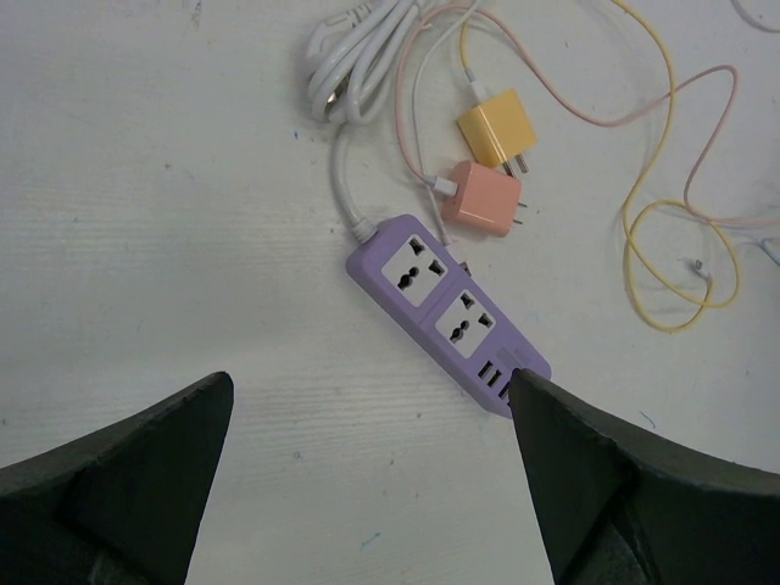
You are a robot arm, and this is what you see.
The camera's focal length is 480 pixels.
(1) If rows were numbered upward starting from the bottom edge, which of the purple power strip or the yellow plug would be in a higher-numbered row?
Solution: The yellow plug
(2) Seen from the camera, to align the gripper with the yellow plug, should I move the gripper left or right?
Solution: Right
